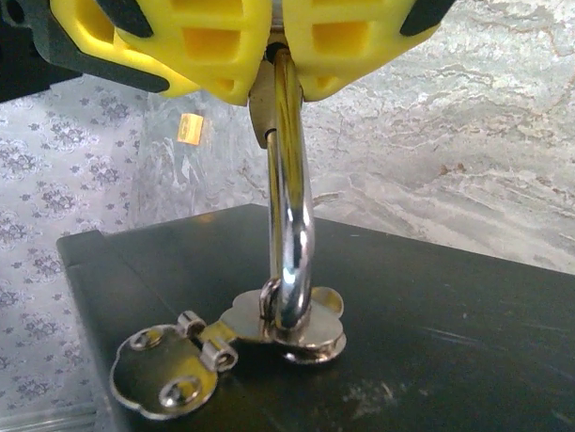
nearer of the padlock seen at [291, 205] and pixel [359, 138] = The padlock seen at [291, 205]
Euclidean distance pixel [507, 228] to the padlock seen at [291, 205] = 0.107 m
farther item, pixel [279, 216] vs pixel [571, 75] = Pixel [571, 75]
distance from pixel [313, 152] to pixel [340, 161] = 0.026 m
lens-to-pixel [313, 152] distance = 0.233 m
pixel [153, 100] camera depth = 0.554 m
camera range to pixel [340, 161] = 0.213 m
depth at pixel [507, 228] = 0.137 m
